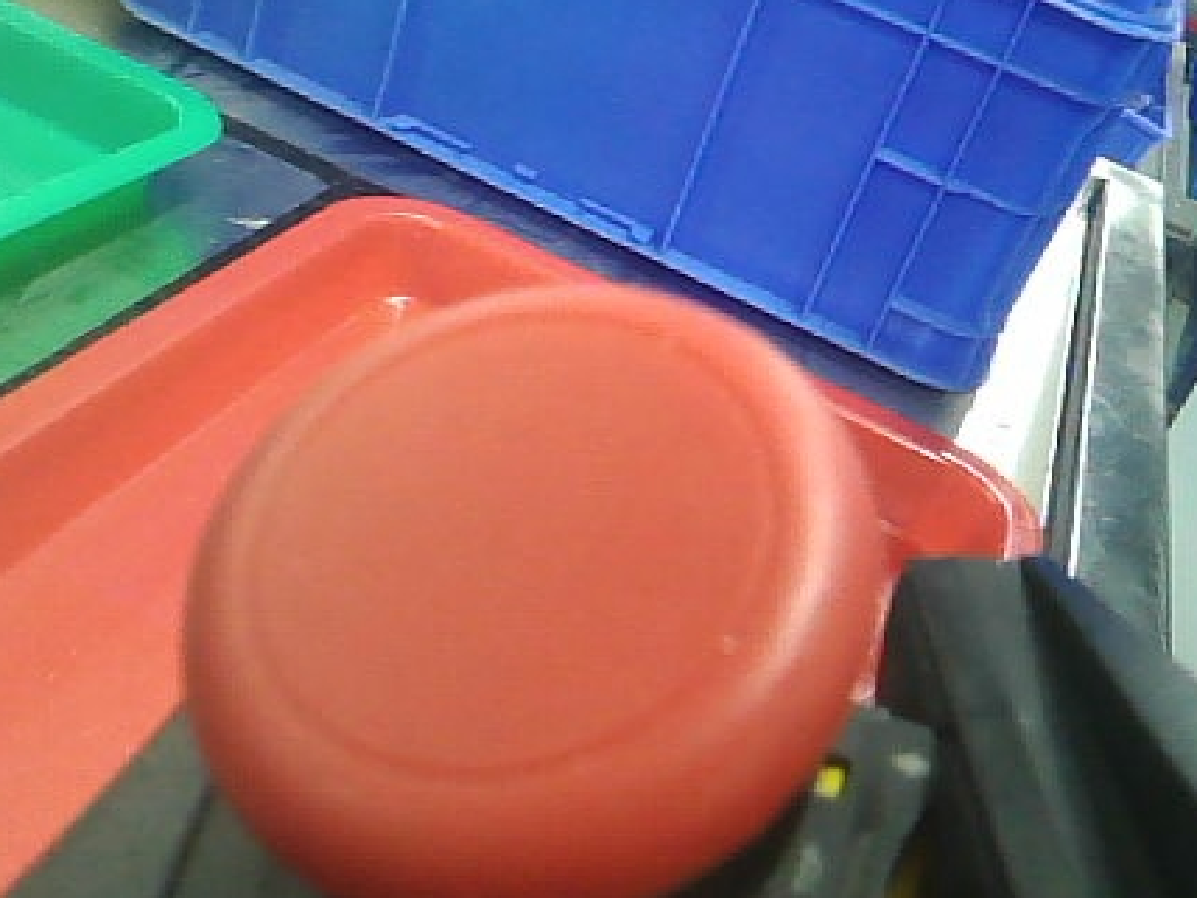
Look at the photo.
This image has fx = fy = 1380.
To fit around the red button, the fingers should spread 1.6 inches.
